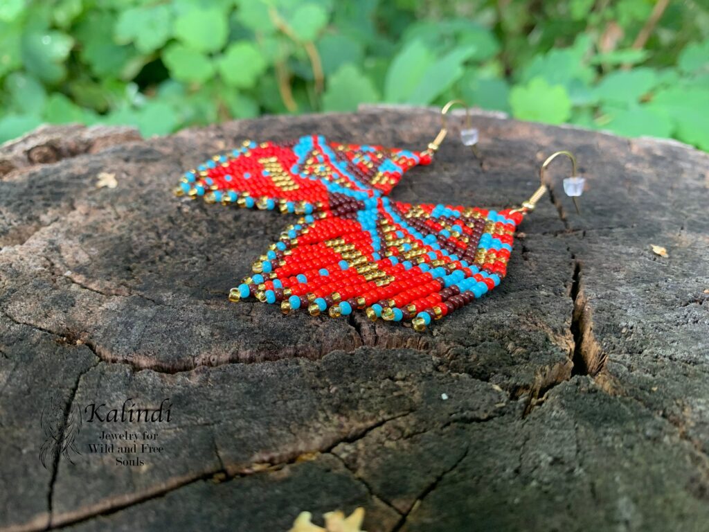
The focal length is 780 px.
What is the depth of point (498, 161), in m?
0.181
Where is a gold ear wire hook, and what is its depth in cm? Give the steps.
Location: (544, 186)
Opposite edges: (523, 213), (575, 157)
Span in the image = sqrt((575 - 523)^2 + (213 - 157)^2) = 76 px
Actual span: about 1.6 cm
Depth = focal length * actual span / span in the image = 780 * 1.6 / 76 = 16.4 cm
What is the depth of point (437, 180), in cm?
17.6
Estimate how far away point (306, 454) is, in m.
0.118
